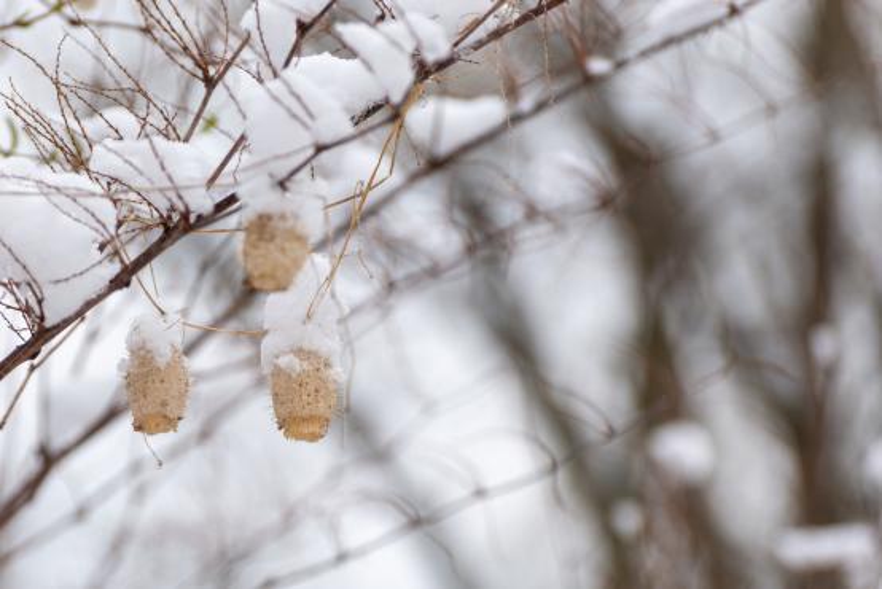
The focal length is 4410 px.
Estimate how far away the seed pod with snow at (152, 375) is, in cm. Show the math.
Edge pixels: (149, 315), (164, 433)
Physical size ≈ 4.7 cm
Size in the image = √((164 - 149)² + (433 - 315)²) = 119 px
Distance from the camera = focal length × physical size / size in the image = 4410 × 4.7 / 119 = 174.2 cm
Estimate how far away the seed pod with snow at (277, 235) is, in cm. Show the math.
Edge pixels: (266, 182), (266, 293)
Physical size ≈ 4.3 cm
Size in the image = 293 - 182 = 111 px
Distance from the camera = focal length × physical size / size in the image = 4410 × 4.3 / 111 = 170.8 cm
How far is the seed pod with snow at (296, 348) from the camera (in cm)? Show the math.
Edge pixels: (311, 255), (318, 441)
Physical size ≈ 7.4 cm
Size in the image = √((318 - 311)² + (441 - 255)²) = 186 px
Distance from the camera = focal length × physical size / size in the image = 4410 × 7.4 / 186 = 175.5 cm
